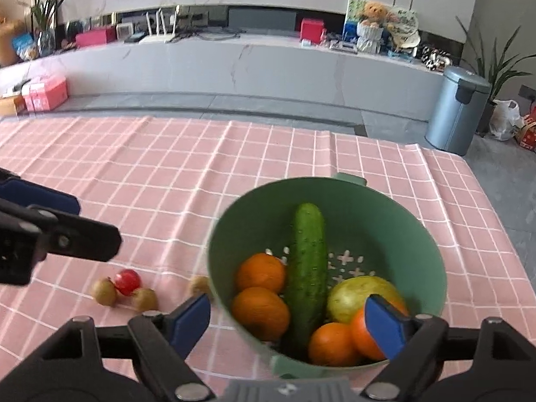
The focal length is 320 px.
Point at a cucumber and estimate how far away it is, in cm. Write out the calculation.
Location: (308, 264)
Edge pixels: (286, 280), (328, 285)
Size in the image = √((328 − 286)² + (285 − 280)²) = 42 px
True size ≈ 3.6 cm
Distance from the camera = focal length × true size / size in the image = 320 × 3.6 / 42 = 27.4 cm
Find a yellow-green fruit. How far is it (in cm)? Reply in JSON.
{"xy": [354, 294], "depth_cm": 23.9}
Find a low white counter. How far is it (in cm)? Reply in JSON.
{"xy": [207, 64], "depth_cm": 150.0}
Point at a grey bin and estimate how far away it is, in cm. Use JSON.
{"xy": [458, 107], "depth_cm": 123.0}
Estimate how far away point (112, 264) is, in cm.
30.7
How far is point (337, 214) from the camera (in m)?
0.324
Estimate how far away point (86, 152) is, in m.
0.459
